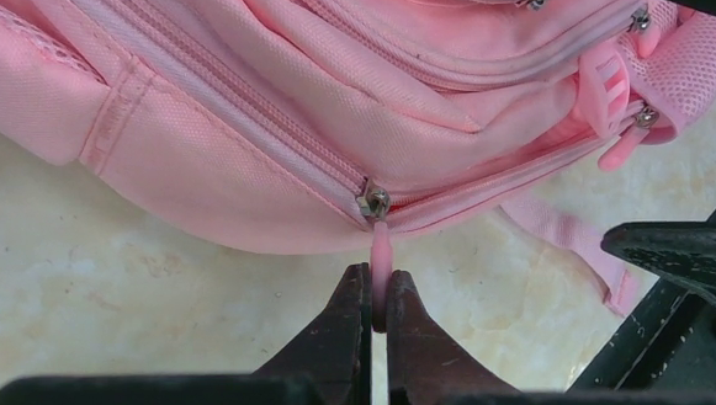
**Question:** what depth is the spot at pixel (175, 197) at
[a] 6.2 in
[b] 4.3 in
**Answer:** [a] 6.2 in

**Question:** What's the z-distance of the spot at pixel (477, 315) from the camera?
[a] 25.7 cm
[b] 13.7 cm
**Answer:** [a] 25.7 cm

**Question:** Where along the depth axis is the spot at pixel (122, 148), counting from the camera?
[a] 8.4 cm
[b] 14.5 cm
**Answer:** [b] 14.5 cm

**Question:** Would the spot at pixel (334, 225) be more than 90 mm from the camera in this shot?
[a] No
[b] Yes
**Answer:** [b] Yes

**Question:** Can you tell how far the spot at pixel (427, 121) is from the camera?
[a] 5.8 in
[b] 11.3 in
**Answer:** [a] 5.8 in

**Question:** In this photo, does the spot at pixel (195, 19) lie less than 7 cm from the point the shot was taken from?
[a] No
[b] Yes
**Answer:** [a] No

